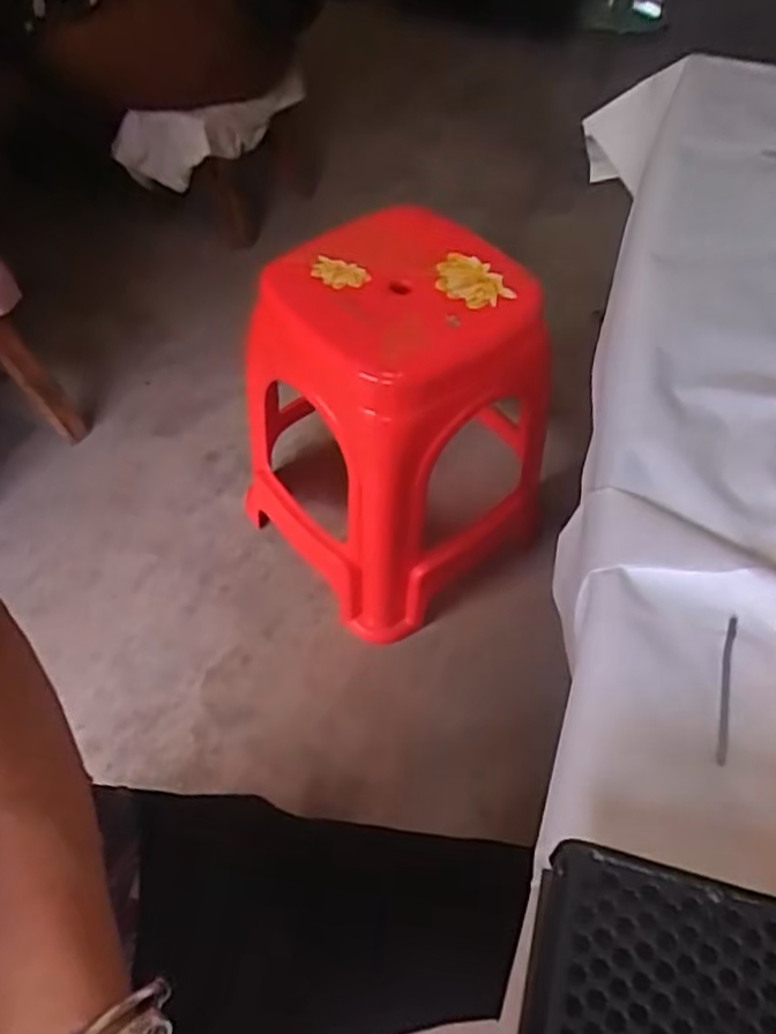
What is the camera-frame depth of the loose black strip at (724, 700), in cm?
47.7
